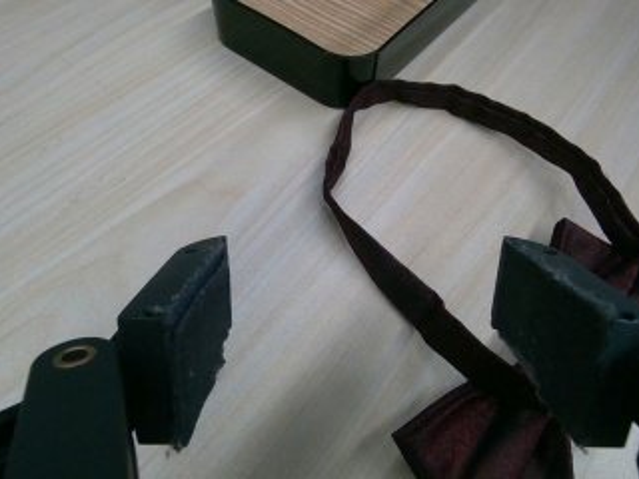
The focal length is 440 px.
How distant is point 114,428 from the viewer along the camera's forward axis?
5.4 cm

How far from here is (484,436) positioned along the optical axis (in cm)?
13.4

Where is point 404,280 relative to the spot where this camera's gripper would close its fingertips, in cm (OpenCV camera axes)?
(2.0, 0.7, 4.5)

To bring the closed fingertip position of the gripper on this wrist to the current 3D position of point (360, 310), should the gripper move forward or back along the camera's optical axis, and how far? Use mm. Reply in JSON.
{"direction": "forward", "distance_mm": 47}

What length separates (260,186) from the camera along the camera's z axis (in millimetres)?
186

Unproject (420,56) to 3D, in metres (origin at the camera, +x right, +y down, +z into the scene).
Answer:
(0.055, -0.100, 0.236)

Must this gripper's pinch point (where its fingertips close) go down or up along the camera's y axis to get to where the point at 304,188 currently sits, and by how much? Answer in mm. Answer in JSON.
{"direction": "up", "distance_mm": 29}

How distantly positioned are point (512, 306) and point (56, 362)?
8.7 centimetres

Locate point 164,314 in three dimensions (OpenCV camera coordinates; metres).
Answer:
(-0.024, 0.012, 0.069)

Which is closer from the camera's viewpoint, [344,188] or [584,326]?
[584,326]

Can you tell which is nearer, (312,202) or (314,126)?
(312,202)

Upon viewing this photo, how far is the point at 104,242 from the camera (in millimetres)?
168

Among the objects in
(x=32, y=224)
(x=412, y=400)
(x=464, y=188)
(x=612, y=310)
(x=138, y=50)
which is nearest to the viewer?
(x=612, y=310)

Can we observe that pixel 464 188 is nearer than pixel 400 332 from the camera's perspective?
No

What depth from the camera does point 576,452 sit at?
0.462ft

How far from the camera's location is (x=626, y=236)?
160 millimetres

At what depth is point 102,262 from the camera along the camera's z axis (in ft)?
0.538

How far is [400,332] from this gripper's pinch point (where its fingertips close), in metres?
0.055

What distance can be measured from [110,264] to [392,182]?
11.9 cm

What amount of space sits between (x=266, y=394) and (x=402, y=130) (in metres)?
0.134

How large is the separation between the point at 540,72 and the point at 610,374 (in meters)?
0.217

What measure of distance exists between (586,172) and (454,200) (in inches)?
2.18

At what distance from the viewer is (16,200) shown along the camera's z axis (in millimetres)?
175

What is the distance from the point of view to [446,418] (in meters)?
0.133

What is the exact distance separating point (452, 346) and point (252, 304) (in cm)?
7.1

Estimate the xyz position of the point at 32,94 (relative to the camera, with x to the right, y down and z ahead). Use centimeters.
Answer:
(-13.4, -6.8, 20.4)

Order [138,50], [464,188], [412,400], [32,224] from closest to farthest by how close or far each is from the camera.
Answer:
[412,400] < [32,224] < [464,188] < [138,50]
